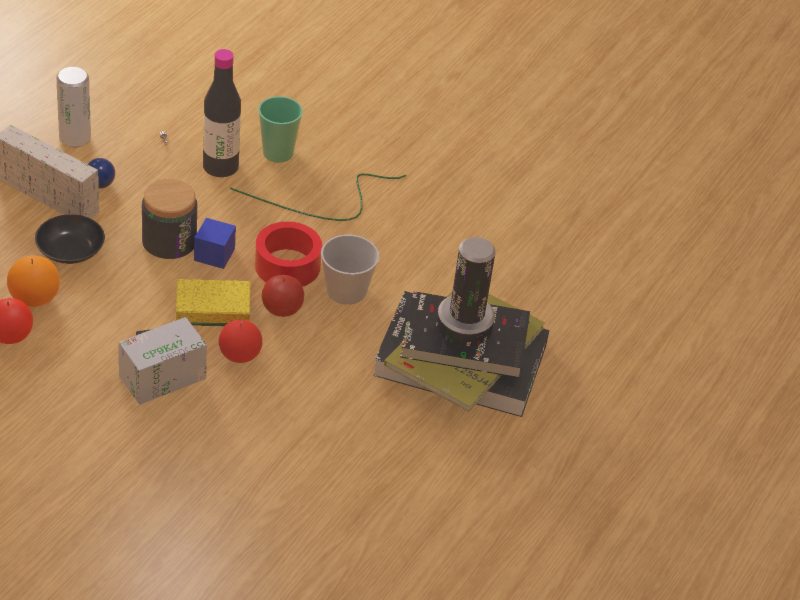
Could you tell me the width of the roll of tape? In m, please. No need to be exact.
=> Approximately 0.1 m
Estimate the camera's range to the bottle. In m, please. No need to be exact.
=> Approximately 3.0 m
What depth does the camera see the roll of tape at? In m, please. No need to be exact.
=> Approximately 3.0 m
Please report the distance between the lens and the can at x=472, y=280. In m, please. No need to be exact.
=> Approximately 2.7 m
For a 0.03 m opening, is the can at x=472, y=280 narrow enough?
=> No
